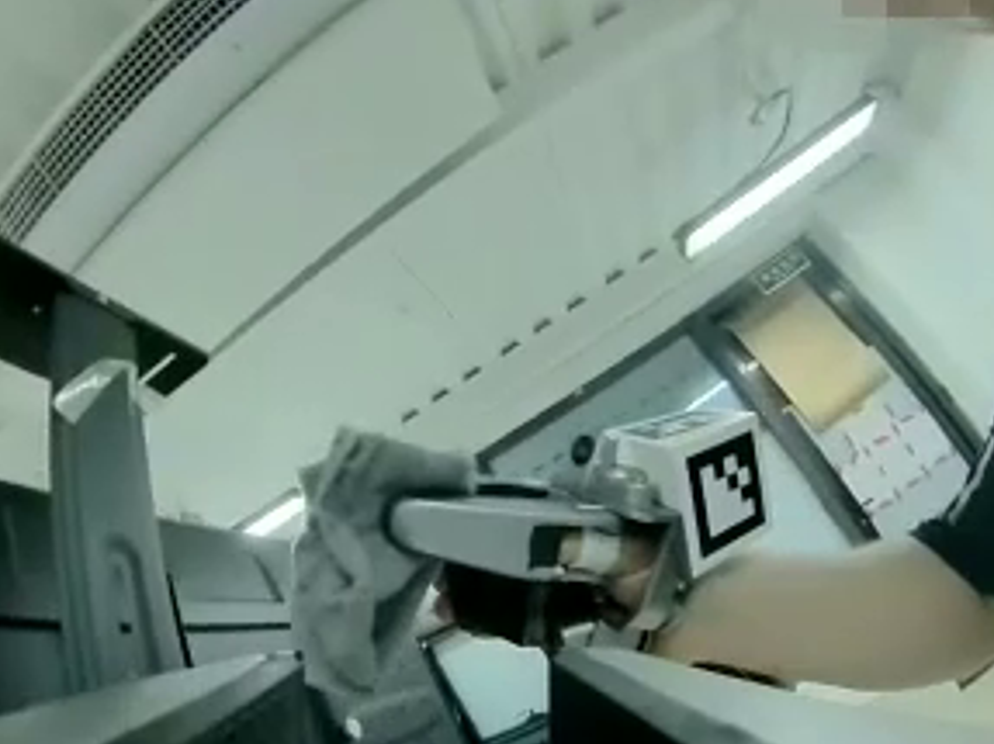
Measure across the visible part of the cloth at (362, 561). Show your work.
Physical span ≈ 6.0 cm
Opposite edges: (300, 538), (426, 585)
Apparent span = sqrt((426 - 300)^2 + (585 - 538)^2) = 134 px
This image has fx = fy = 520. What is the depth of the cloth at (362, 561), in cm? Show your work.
Distance from the camera = focal length * physical span / apparent span = 520 * 6.0 / 134 = 23.3 cm
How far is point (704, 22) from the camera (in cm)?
139.1
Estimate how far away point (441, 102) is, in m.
1.23
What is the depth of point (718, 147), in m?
2.26
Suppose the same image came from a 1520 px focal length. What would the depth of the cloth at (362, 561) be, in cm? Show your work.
Distance from the camera = focal length * physical span / apparent span = 1520 * 6.0 / 134 = 68.1 cm
